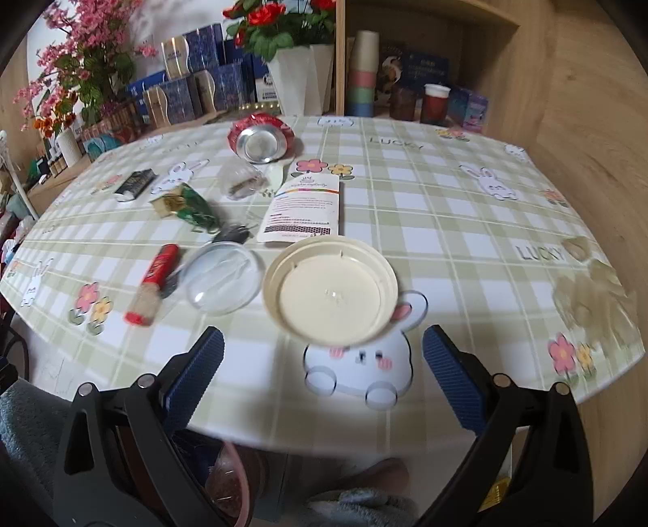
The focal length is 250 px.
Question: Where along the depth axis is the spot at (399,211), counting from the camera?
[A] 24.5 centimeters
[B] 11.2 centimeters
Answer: A

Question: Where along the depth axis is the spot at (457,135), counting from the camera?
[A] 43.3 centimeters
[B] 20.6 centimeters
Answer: A

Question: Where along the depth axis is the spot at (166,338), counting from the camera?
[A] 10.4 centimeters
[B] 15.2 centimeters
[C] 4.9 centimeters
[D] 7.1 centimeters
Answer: B

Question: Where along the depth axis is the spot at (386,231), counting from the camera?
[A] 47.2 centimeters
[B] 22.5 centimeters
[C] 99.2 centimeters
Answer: B

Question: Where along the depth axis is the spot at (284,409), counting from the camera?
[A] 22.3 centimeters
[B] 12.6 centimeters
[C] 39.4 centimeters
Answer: B

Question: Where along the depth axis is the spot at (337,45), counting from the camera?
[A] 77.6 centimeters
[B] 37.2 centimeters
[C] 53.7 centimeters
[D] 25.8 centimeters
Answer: B

